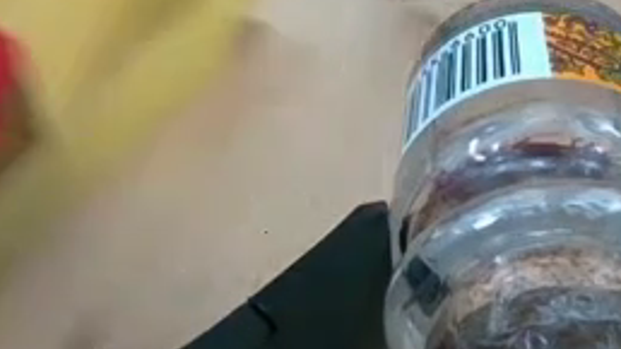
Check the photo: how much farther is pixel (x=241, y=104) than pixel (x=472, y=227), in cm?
27.3
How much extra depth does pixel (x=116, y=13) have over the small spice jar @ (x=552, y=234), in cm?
28.5
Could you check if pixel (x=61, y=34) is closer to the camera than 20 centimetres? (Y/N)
N
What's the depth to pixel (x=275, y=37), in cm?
36.6
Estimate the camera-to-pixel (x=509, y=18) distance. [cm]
10.5
